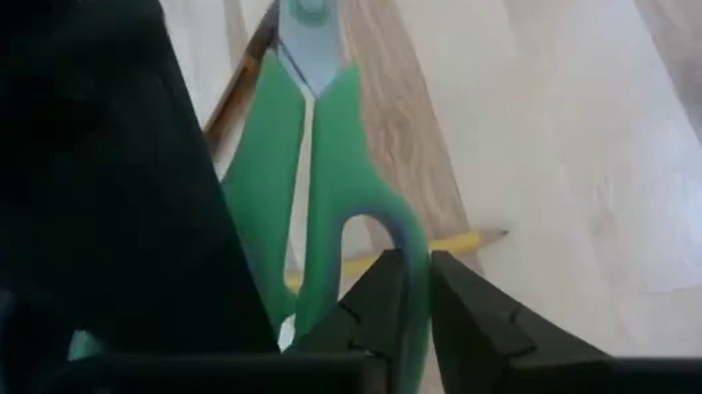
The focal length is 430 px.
**Which is closer to the camera if you compare the surface at (x=486, y=251) and the surface at (x=657, y=250)?**
The surface at (x=657, y=250)

**How much distance lies between the surface at (x=695, y=75) and the surface at (x=651, y=207), point to point? No need to be exact.**
Approx. 50 mm

**Distance of the surface at (x=234, y=0) relative to the surface at (x=67, y=191)? No need to be exact.**
Approx. 220 mm

